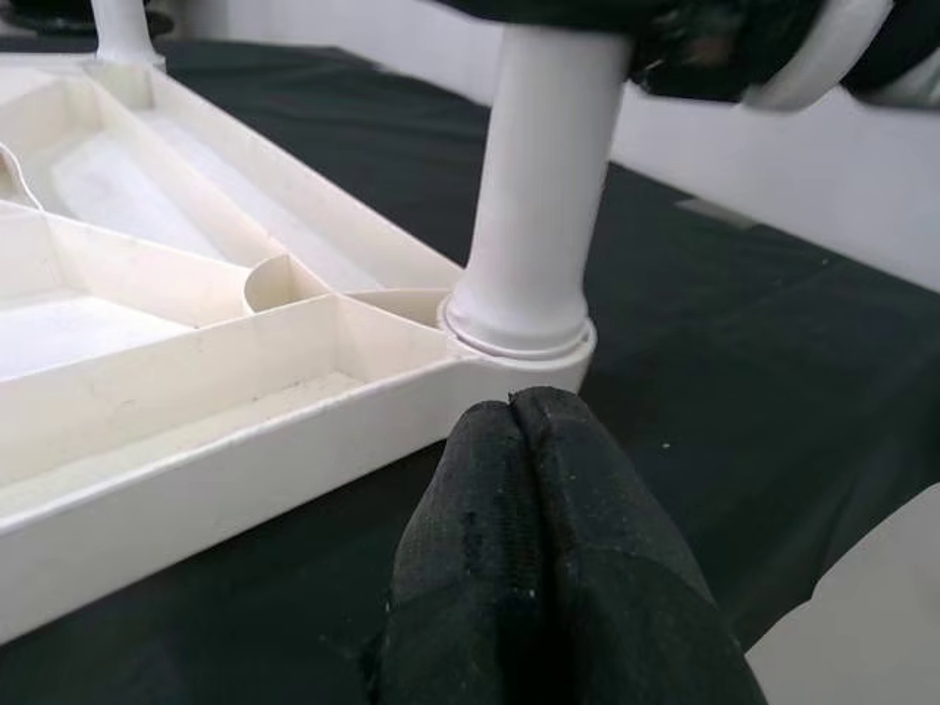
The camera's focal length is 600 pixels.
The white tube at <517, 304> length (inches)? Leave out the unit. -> 4.0
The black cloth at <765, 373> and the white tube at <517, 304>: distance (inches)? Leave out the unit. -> 6.0
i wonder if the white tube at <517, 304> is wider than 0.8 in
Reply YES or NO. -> YES
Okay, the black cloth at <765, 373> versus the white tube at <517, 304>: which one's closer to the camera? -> white tube
